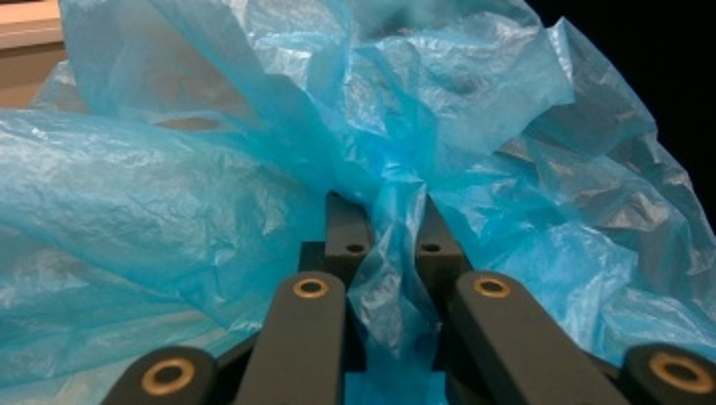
[request] does the camera sit more than 0.77 m from point [48, 66]
[reply] Yes
[request] What distance is point [28, 62] from the camera at? No need to be exact.
[reply] 1.2 m
[request] At what distance from the camera does point [2, 78] appear? No need to be exact.
[reply] 1.2 m
[request] Range to point [46, 62]? No need to be exact.
[reply] 1.3 m
